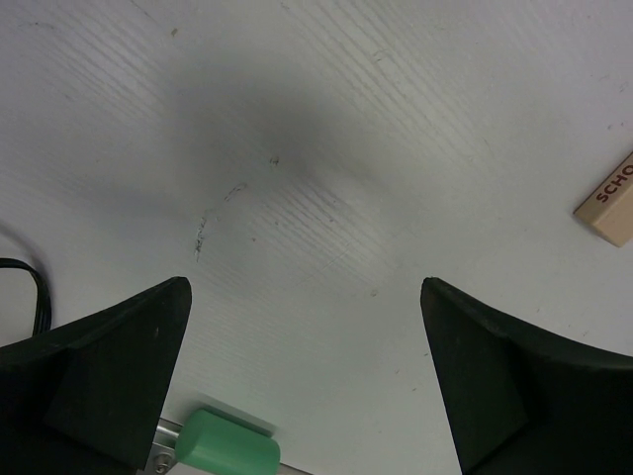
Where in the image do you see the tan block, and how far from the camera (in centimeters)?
(610, 205), 19.4 centimeters

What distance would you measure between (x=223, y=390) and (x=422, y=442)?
0.16 meters

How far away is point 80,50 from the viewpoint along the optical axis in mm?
138

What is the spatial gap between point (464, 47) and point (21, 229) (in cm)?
20.3

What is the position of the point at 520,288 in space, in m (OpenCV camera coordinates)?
(0.118, 0.028, 0.228)

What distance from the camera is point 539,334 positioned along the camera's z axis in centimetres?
8.7

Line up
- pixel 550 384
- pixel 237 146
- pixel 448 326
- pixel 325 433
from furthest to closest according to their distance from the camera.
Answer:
1. pixel 325 433
2. pixel 237 146
3. pixel 448 326
4. pixel 550 384

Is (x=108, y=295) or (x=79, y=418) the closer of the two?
(x=79, y=418)

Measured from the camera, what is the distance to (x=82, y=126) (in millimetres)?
150

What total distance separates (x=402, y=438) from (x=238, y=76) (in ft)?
0.85

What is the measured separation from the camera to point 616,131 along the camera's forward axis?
188 millimetres

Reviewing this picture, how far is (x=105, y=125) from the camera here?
5.94 inches

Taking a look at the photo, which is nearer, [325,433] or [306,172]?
[306,172]

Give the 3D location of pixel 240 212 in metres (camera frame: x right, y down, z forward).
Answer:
(-0.038, -0.013, 0.177)

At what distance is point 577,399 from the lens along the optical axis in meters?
0.06

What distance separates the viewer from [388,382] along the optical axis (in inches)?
9.74

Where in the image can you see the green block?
[227, 448]

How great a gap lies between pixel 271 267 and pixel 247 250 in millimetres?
15

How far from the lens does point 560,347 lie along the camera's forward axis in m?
0.08
